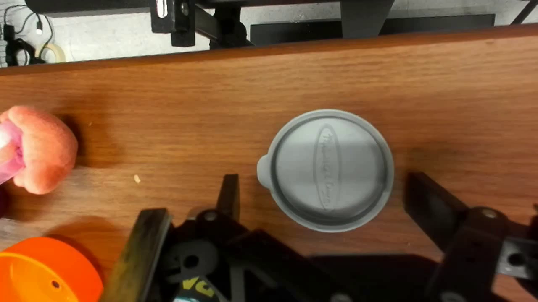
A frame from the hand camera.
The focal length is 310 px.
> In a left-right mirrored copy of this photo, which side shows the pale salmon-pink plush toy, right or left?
right
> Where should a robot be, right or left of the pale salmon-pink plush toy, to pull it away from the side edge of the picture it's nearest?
right
